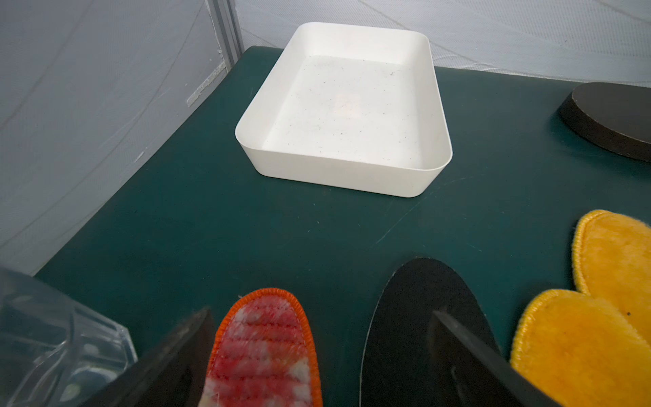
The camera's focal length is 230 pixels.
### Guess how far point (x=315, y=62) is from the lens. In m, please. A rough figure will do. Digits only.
0.37

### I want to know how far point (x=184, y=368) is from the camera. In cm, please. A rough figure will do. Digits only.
8

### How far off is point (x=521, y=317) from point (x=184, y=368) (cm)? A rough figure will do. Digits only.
19

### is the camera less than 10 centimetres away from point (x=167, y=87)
Nope

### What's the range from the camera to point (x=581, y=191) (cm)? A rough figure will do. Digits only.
21

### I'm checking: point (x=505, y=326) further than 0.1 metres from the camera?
Yep

